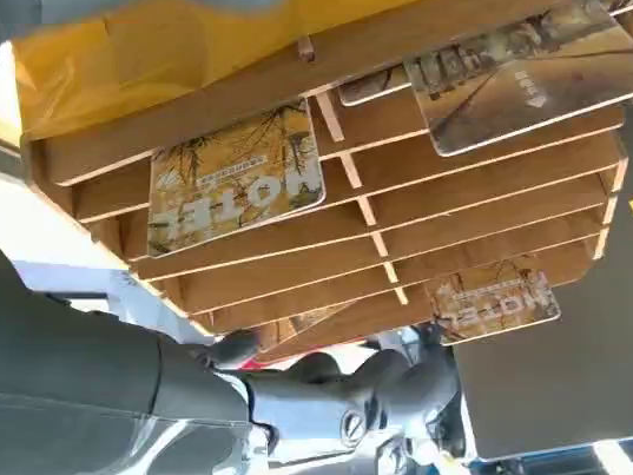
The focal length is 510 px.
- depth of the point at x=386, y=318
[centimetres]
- 26.9 cm.
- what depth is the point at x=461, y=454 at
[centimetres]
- 197.4 cm.
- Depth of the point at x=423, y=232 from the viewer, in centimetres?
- 22.7 cm.
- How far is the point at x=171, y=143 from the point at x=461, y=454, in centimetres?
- 210.2 cm.
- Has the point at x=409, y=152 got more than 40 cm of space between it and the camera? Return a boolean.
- False
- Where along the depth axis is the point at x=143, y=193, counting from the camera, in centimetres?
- 18.1 cm.
